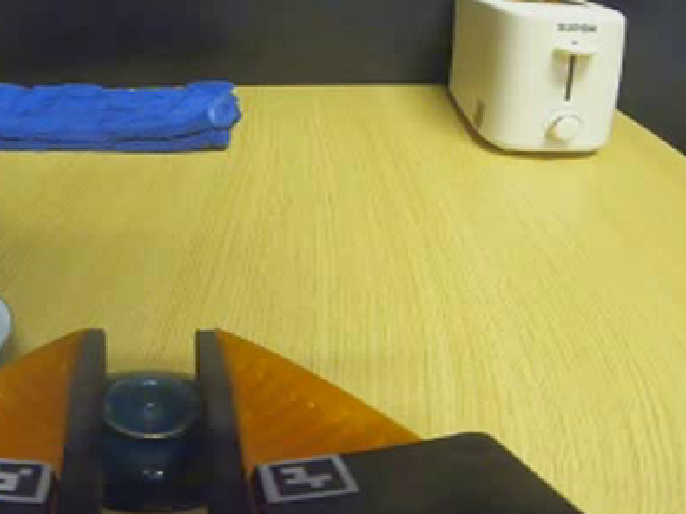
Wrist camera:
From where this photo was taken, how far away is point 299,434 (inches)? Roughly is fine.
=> 4in.
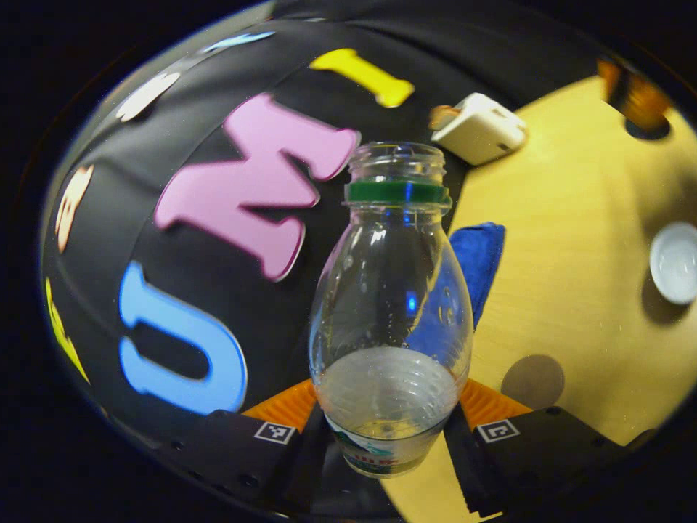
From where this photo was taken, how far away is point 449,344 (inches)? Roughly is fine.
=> 3in.
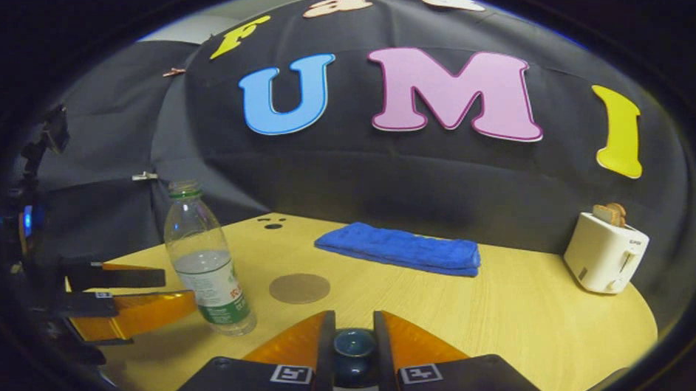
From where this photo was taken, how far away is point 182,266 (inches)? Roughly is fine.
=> 7in.
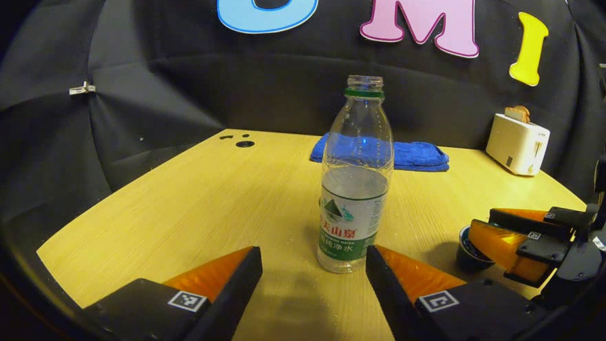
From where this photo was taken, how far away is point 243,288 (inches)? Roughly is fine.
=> 4in.
